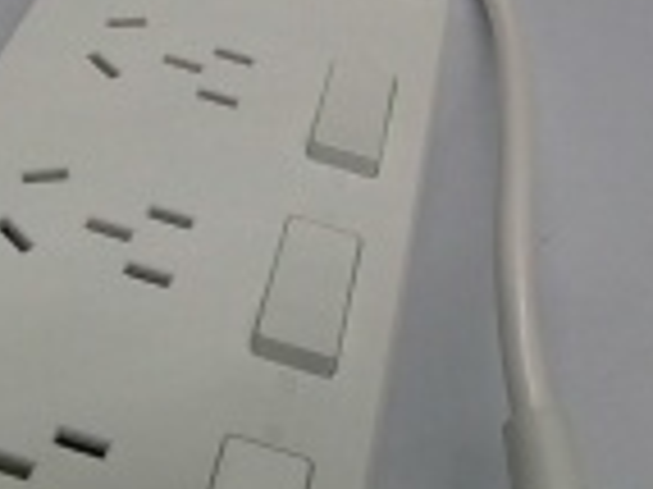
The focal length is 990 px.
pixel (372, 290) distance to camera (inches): 6.9
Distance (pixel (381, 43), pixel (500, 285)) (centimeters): 6.0
